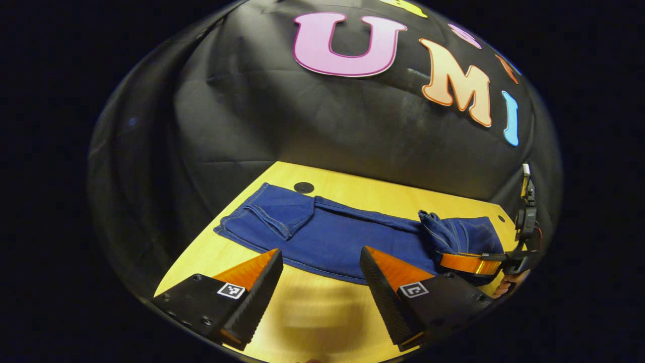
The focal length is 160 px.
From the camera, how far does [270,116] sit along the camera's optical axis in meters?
0.435

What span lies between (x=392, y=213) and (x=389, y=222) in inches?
2.66

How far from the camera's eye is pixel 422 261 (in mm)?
221

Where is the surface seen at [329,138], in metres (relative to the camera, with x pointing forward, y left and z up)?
(0.461, -0.021, 0.156)

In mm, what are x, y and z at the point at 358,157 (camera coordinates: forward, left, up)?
(482, -111, 97)

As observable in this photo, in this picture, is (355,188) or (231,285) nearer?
(231,285)

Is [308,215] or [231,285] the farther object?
[308,215]

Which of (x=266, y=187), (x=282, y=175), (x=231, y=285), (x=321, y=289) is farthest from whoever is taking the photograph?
(x=282, y=175)

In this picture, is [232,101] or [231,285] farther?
[232,101]

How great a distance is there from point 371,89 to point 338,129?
0.164 meters

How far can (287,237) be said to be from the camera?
0.260m

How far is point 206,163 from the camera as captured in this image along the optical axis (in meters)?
0.495

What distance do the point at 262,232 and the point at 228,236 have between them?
0.217ft

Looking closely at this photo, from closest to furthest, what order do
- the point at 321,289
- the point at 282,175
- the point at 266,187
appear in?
1. the point at 321,289
2. the point at 266,187
3. the point at 282,175

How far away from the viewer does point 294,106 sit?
0.411 m

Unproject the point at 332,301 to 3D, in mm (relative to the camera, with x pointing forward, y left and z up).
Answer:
(165, -15, -180)

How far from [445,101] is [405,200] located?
0.365 meters

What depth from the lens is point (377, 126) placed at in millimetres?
409

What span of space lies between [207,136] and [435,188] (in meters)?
0.857

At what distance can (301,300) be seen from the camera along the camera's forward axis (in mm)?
162

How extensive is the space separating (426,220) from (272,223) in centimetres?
28.6

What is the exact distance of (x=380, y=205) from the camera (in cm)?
39.5

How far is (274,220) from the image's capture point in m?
0.286
